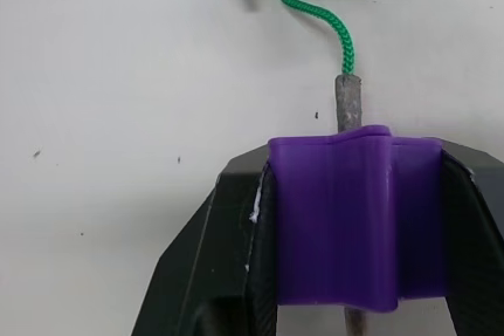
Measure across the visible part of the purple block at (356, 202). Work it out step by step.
Physical size ≈ 2.9 cm
Endpoints: (355, 130), (358, 307)
Size in the image = √((358 - 355)² + (307 - 130)²) = 177 px
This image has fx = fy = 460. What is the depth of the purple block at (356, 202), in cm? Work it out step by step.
Depth = focal length × physical size / size in the image = 460 × 2.9 / 177 = 7.5 cm
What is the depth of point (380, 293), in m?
0.072
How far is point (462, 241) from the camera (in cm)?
7.3
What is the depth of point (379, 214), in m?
0.074
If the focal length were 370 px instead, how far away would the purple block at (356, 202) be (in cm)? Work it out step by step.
Depth = focal length × physical size / size in the image = 370 × 2.9 / 177 = 6.1 cm
